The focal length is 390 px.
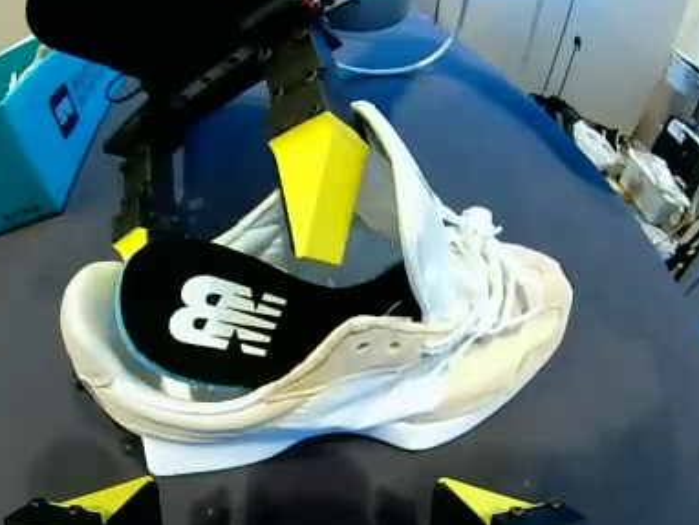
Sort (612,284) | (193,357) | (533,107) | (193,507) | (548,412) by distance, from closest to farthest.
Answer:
(193,357), (193,507), (548,412), (612,284), (533,107)

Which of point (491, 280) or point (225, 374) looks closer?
point (225, 374)

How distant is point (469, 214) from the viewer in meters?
0.19

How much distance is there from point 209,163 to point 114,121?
0.21 meters

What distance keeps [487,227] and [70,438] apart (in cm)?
27.6

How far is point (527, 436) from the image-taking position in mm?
212

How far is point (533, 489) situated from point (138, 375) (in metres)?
0.23

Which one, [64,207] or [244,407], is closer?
[244,407]

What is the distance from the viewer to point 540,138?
46.2 cm

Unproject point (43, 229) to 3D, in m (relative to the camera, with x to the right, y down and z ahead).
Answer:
(-0.298, -0.049, 0.297)

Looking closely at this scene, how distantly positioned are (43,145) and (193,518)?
35.6 cm

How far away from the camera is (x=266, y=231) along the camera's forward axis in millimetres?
176

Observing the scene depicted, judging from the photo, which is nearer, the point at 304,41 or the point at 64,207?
the point at 304,41

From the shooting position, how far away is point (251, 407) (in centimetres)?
12.9

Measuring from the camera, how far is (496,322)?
176mm

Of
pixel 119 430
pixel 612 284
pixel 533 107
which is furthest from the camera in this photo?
pixel 533 107

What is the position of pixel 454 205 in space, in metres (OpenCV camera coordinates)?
(0.095, -0.054, 0.341)

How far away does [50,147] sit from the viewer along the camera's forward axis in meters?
0.29

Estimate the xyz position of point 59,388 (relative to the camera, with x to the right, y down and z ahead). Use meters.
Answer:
(-0.198, 0.079, 0.200)

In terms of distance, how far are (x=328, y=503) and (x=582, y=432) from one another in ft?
0.60

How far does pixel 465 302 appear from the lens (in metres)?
0.16

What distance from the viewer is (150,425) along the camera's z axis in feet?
0.44

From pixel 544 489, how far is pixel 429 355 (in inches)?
5.53
